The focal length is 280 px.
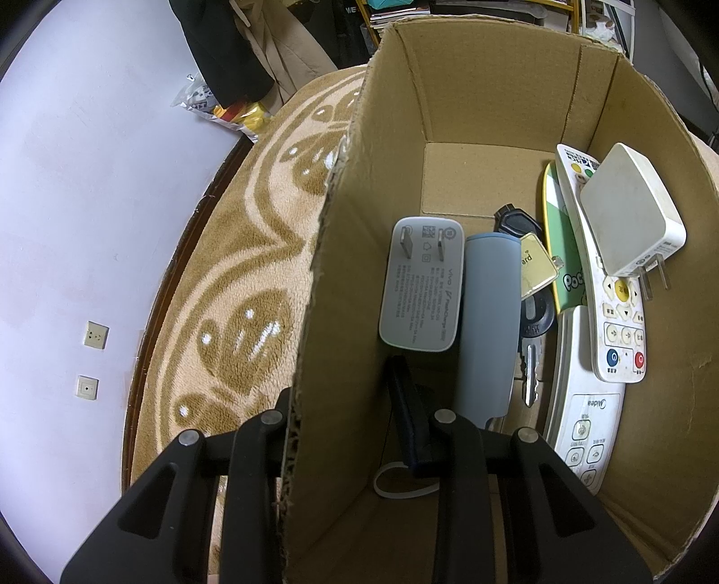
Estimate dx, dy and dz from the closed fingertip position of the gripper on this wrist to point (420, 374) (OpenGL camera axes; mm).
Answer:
(36, -10, -16)

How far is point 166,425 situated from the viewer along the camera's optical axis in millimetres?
217

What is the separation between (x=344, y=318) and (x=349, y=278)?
0.037 feet

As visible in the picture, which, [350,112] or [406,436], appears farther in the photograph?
[350,112]

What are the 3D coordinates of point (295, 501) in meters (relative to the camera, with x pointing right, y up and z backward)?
(-0.015, -0.052, -0.054)

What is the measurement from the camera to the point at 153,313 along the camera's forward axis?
838 millimetres

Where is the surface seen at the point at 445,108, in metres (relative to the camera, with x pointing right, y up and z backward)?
(0.062, 0.128, -0.153)

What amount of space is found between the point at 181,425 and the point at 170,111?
1.012 meters

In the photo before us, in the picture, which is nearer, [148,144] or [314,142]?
[314,142]

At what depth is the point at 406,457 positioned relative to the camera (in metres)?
0.068

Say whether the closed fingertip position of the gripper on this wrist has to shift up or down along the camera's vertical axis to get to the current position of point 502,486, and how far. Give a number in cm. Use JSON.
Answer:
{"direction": "down", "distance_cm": 2.2}

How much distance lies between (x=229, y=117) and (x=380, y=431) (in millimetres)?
1026

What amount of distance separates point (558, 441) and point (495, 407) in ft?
0.142

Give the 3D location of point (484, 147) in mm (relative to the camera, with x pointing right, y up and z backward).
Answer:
(99, 111, -174)

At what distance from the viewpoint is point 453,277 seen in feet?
0.334

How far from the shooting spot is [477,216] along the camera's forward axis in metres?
0.161

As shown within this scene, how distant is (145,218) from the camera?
74.2cm

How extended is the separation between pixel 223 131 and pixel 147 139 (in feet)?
1.110

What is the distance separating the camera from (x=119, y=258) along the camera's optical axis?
2.246 feet

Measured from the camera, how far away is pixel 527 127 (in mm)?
144

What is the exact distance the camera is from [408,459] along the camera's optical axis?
6.7 centimetres

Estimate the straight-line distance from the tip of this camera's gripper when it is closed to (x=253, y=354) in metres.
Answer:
0.111

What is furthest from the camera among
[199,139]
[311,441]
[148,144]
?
[199,139]

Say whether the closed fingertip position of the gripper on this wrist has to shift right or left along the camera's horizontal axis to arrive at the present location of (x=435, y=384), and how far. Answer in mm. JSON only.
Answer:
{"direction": "right", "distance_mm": 44}

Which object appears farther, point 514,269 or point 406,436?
point 514,269

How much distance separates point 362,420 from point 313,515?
42 mm

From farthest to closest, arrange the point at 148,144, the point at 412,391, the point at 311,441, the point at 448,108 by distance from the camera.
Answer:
the point at 148,144 → the point at 448,108 → the point at 412,391 → the point at 311,441
